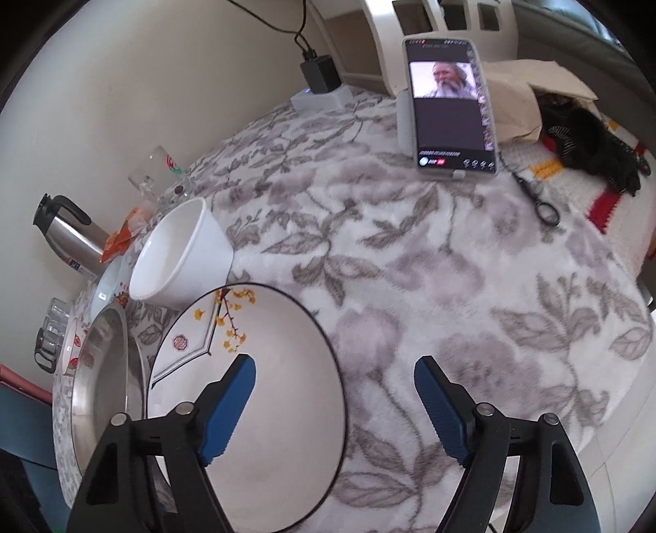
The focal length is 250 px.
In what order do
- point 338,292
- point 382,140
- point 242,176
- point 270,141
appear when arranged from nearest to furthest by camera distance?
point 338,292 → point 382,140 → point 242,176 → point 270,141

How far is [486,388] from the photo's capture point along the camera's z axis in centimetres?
11.4

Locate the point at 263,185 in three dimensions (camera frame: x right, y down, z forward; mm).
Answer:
(-83, -125, 277)

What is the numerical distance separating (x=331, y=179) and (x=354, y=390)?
196mm

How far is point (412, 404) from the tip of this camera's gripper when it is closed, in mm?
52

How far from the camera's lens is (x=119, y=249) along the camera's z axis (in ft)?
1.283

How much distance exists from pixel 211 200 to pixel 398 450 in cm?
36.1

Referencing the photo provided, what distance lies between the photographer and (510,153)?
7.07 inches

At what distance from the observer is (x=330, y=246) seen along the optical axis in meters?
0.197

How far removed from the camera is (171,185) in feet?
1.071

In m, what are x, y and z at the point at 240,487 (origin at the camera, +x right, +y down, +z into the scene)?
(-0.066, 0.142, 0.130)

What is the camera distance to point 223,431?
2.82 inches

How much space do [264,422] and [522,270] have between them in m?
0.203

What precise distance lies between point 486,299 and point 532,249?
5.8 centimetres

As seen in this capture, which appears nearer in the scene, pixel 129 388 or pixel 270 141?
pixel 129 388

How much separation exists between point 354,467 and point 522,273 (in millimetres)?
162

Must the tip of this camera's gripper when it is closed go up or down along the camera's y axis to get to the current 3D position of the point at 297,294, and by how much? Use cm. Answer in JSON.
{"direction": "up", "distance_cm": 3.2}

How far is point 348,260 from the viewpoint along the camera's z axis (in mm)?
185

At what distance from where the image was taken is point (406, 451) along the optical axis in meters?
0.115

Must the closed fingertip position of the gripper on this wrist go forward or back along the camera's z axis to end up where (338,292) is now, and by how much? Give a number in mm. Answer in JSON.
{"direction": "forward", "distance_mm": 47}

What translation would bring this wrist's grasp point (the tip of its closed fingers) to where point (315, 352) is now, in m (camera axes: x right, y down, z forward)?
(-0.011, 0.001, 0.015)

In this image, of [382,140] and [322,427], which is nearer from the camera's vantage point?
[322,427]

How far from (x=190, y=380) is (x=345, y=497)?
0.513 feet

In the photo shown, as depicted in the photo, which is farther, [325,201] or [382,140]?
[382,140]

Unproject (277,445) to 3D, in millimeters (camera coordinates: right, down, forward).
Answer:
(-36, 102, 139)

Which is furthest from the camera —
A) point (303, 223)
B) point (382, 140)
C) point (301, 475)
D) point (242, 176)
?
point (242, 176)

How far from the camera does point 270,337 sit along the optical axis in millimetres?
177
